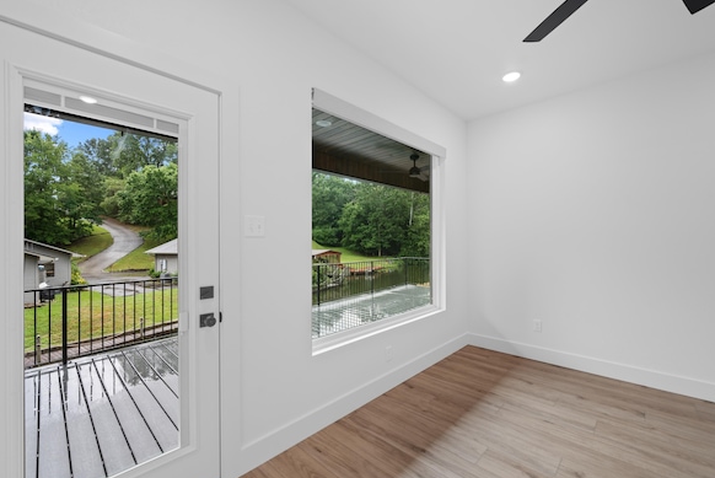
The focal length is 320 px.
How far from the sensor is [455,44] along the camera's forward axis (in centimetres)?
237

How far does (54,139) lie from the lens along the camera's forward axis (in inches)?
50.4

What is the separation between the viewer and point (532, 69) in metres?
2.69

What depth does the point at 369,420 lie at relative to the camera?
2242 millimetres

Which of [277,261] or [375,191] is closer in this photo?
[277,261]

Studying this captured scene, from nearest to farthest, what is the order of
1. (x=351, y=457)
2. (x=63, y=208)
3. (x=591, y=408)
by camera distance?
(x=63, y=208), (x=351, y=457), (x=591, y=408)

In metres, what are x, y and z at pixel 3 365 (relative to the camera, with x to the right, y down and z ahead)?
(-1.22, 0.44, 1.14)

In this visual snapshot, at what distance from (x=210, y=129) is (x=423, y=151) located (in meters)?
2.24

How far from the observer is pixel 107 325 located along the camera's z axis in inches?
54.8

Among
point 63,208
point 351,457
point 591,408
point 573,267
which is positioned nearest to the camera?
point 63,208

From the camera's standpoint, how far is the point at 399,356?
2.81 metres

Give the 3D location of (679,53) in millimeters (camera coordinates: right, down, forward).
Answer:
(2554, -1465, 2471)

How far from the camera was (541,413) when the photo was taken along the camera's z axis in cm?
230

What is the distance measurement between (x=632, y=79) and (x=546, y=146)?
0.82m

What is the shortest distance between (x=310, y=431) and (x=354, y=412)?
401mm

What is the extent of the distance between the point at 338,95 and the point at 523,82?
1.83 m

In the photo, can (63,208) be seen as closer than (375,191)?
Yes

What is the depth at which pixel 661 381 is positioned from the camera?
2627mm

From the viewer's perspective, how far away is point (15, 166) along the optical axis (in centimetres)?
118

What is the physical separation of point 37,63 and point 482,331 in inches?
159

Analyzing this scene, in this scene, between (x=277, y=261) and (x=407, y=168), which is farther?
(x=407, y=168)

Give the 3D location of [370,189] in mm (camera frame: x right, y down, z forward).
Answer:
(128, -460, 3011)

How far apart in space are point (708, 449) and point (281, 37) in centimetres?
357
